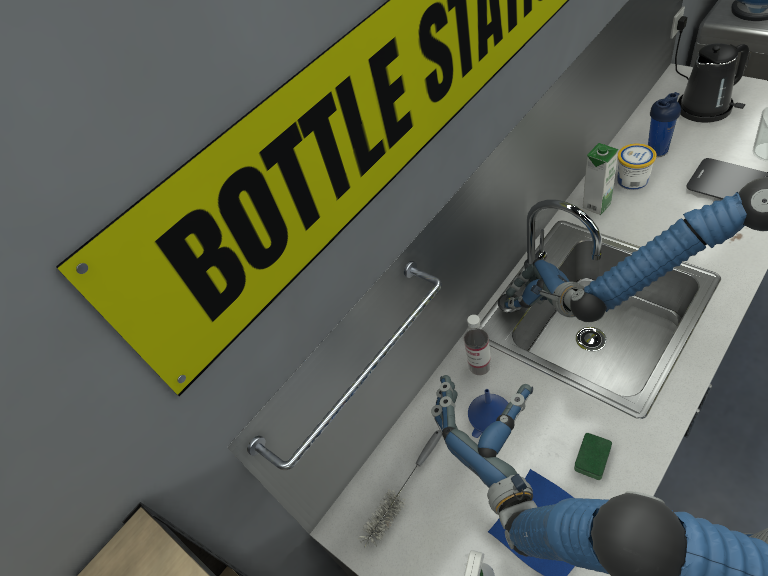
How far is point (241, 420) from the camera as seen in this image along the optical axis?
1.061m

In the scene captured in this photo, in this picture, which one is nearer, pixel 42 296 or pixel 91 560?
pixel 42 296

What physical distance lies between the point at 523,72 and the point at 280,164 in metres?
0.780

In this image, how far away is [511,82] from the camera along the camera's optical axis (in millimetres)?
1370

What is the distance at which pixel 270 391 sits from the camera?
1.096m

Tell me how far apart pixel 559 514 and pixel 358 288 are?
572 millimetres

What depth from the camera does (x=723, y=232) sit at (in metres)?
1.212

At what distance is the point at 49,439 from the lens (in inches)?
30.01

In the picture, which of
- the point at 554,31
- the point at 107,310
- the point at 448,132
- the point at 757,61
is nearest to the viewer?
the point at 107,310

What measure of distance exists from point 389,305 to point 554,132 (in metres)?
0.771

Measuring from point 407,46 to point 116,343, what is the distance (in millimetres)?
674

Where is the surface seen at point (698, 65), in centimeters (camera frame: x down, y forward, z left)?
(-75.1, 197.8, -106.2)

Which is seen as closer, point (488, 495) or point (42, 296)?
point (42, 296)

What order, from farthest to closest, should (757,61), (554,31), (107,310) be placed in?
1. (757,61)
2. (554,31)
3. (107,310)

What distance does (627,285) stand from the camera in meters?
1.318

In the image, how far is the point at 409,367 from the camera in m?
1.524

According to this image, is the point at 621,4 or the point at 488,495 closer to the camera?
the point at 488,495

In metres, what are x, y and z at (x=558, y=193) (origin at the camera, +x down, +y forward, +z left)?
(-0.306, 1.900, -0.566)

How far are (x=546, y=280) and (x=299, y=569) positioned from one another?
967mm

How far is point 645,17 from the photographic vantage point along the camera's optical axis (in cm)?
190.7

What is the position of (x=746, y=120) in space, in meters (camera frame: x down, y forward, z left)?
(-0.587, 2.052, -1.270)

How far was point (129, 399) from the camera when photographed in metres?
0.841

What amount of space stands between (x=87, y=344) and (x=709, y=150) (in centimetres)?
201.5
